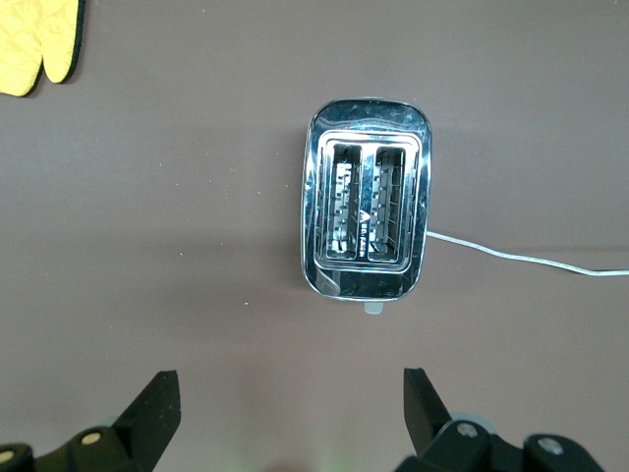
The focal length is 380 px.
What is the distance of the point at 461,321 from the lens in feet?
2.151

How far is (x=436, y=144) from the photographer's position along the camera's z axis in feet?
2.025

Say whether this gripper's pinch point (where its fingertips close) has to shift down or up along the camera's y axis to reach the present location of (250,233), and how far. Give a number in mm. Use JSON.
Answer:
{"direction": "up", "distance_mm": 67}

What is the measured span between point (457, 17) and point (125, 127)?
1.864 feet

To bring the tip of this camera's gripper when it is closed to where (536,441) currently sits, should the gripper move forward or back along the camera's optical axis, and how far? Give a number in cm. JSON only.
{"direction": "back", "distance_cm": 6.7}

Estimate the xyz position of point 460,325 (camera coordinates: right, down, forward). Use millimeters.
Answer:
(249, 153, 657)

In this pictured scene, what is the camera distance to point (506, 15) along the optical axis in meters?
0.586

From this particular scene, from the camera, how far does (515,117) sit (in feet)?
1.986

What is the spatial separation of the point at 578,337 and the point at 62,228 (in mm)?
920

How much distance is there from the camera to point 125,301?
26.74 inches

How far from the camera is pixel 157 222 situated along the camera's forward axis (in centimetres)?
65.7

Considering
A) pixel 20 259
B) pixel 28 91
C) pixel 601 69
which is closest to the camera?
pixel 601 69

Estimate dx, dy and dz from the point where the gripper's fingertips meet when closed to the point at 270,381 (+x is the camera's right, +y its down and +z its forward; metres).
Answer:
(-0.073, 0.200, 0.523)

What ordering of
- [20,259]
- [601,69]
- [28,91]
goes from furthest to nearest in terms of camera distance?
[20,259] > [28,91] > [601,69]

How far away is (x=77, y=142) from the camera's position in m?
0.645

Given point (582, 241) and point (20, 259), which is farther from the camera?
point (20, 259)

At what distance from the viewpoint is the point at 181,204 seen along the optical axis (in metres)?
0.651

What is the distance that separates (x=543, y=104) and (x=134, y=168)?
682 millimetres

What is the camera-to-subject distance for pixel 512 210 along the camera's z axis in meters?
0.626

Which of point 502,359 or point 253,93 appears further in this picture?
point 502,359

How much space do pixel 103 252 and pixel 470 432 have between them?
0.705 meters

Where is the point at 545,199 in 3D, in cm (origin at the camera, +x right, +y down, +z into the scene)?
(37.6, -6.3, 62.0)

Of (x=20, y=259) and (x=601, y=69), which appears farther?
(x=20, y=259)

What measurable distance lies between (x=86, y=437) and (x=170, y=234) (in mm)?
592

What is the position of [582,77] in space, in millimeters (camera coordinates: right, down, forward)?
(417, -252, 592)

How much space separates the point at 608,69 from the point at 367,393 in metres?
0.662

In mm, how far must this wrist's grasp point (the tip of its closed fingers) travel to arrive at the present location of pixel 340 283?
314
